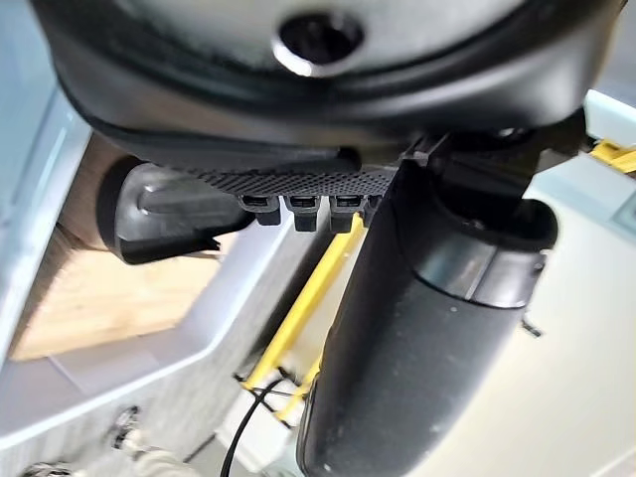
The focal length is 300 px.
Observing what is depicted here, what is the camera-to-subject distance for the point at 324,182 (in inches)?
3.46

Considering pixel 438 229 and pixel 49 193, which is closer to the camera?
pixel 438 229

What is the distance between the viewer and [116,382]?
0.455 meters

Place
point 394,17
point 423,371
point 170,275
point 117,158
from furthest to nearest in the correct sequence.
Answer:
point 170,275
point 117,158
point 423,371
point 394,17

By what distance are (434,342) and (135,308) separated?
0.566 m

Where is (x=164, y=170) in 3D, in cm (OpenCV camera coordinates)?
(-20.1, -10.0, 36.3)

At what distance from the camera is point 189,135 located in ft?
0.181

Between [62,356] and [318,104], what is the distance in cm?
56.2

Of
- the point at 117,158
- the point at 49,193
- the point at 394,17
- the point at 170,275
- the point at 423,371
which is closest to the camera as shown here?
the point at 394,17

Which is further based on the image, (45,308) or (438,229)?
(45,308)

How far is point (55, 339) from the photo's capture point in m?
0.409

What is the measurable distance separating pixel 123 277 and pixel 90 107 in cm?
47.6

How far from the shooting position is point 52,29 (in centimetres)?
4.1

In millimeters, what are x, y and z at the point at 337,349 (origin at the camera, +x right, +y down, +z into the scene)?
(1, 24, 77)

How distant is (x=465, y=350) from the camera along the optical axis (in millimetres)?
63

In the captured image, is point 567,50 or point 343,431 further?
point 343,431

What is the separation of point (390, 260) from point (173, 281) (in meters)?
0.572

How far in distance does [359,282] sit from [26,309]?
48.5 centimetres

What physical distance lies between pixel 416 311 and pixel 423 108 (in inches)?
1.46

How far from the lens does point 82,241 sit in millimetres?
359

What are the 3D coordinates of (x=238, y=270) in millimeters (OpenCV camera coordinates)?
(-198, 37, 639)

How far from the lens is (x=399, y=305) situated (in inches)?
2.43

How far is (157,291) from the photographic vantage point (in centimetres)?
52.7
